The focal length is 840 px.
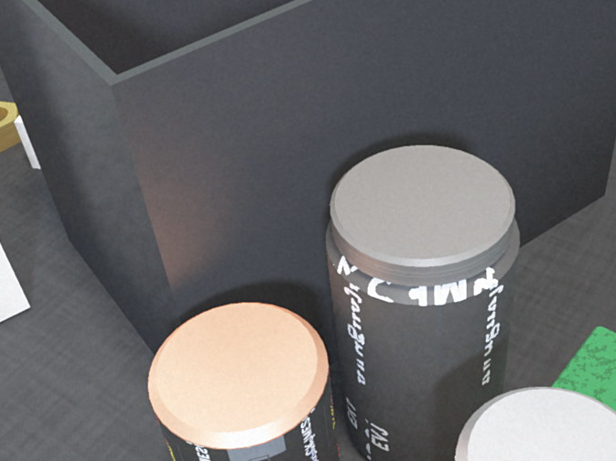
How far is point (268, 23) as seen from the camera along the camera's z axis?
0.32 metres

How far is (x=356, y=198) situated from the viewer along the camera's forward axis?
0.34 meters

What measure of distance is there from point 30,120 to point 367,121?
0.681ft

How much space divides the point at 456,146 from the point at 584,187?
0.467 ft

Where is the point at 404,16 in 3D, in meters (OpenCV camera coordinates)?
(0.041, -0.092, 0.363)

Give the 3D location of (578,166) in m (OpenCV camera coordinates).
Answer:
(0.165, -0.039, 0.517)

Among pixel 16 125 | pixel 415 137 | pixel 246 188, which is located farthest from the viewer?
pixel 16 125

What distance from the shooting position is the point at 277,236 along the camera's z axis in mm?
391

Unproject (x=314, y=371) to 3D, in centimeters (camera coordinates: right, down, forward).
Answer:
(0.3, 5.6, 33.4)

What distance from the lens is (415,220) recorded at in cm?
33.2

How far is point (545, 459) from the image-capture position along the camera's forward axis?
283mm

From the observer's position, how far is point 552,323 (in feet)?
1.58

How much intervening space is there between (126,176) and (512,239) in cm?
15.9

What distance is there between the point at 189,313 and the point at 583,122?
26.2cm

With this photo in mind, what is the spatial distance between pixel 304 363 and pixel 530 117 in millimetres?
207

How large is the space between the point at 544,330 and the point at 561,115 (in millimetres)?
122

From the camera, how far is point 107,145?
0.34 m

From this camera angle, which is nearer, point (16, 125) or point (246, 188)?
point (246, 188)

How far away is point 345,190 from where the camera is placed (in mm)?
349

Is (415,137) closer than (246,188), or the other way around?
(246,188)

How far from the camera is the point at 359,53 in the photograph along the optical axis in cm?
35.9

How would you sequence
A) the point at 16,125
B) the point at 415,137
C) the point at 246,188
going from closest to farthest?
the point at 246,188 → the point at 415,137 → the point at 16,125
